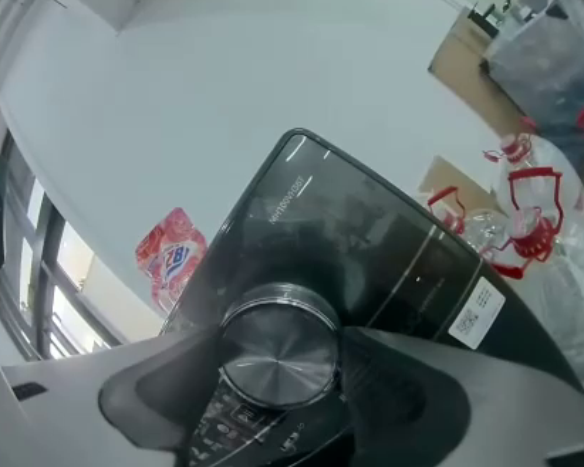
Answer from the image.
what depth is the spot at x=103, y=320 at
A rough figure will do.
Seen from the camera, the spot at x=103, y=320 lies at a depth of 146 centimeters.
Looking at this photo, is the spot at x=202, y=294 farther from the camera than the spot at x=372, y=156? Return a boolean.
false
Measure the straight-line distance from the spot at x=309, y=347 to the spot at x=202, y=294. A rough figure will do.
In the real scene, the spot at x=309, y=347 and the spot at x=202, y=294 are separated by 7 centimeters, point to point.
Taking depth into account, what's the distance between the spot at x=171, y=291 and the spot at x=372, y=156? A rough figure will do.
A straight line from the spot at x=171, y=291 to the spot at x=372, y=156 would be 90 centimeters long.
Need depth of the spot at x=229, y=339 from the camera. A rough figure will do.
The spot at x=229, y=339 sits 11 centimeters from the camera.
what is distance of the spot at x=309, y=347 to the camera
A rough figure will do.
Seen from the camera, the spot at x=309, y=347 lies at a depth of 11 centimeters.
Say the depth of the spot at x=171, y=291. A rough figure will do.
The spot at x=171, y=291 has a depth from the camera of 43 centimeters.
Depth estimate for the spot at x=350, y=354, please. A rough figure will do.
The estimated depth of the spot at x=350, y=354 from the camera is 10 centimeters.
